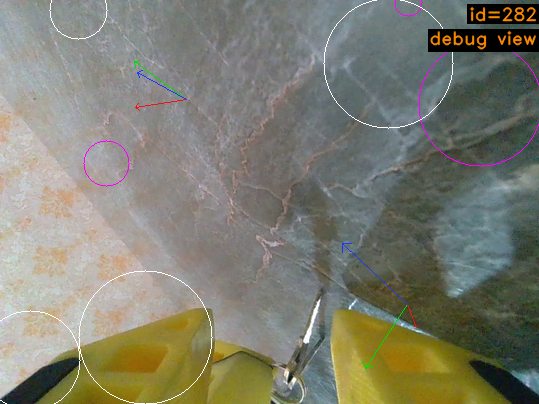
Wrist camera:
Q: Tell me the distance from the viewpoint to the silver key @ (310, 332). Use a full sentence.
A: From where the picture was taken, the silver key @ (310, 332) is about 0.110 m away.
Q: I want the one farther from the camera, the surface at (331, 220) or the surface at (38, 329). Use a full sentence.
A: In this photo, of the surface at (331, 220) and the surface at (38, 329), the more distant one is the surface at (38, 329).
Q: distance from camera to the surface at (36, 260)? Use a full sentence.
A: The scene depth at the surface at (36, 260) is 0.513 m.
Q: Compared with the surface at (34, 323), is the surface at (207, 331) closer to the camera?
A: Yes
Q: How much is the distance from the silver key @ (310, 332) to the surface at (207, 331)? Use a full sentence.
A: The estimated distance from the surface at (207, 331) to the silver key @ (310, 332) is 0.040 m.
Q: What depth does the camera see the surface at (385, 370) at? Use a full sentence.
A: Looking through the camera, the surface at (385, 370) is about 0.060 m away.
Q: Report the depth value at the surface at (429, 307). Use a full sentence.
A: Measured from the camera, the surface at (429, 307) is 0.067 m away.
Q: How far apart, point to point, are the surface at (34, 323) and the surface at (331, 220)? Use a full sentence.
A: The estimated distance from the surface at (331, 220) to the surface at (34, 323) is 0.612 m.
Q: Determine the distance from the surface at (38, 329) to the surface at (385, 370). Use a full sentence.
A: The estimated distance from the surface at (385, 370) to the surface at (38, 329) is 0.619 m.
